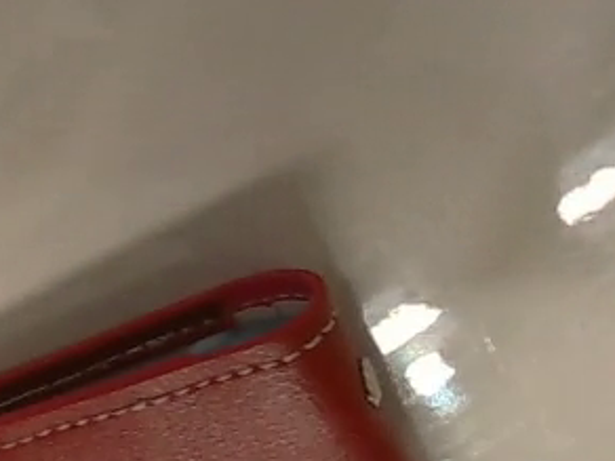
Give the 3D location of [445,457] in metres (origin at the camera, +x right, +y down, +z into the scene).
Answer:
(0.021, 0.035, 0.129)

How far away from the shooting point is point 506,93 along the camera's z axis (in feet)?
0.355

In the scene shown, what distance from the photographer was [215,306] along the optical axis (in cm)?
11.2

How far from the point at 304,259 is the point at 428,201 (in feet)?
0.061

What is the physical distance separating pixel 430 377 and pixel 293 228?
3.1 cm

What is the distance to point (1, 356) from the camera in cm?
12.0

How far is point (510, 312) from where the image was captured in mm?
120

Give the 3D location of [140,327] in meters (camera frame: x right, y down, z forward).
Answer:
(-0.023, 0.013, 0.114)

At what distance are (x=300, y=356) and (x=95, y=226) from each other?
0.113 feet

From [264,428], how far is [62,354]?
0.105 ft

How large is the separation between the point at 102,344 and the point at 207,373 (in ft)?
0.065

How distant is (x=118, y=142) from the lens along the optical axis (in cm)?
10.9

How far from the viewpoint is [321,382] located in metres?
0.104

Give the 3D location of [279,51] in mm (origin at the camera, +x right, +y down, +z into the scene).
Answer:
(-4, -23, 105)

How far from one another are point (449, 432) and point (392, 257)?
31mm

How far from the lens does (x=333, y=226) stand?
11.4 centimetres

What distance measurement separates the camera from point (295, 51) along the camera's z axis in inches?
4.13

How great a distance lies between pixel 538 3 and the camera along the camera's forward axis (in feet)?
0.341
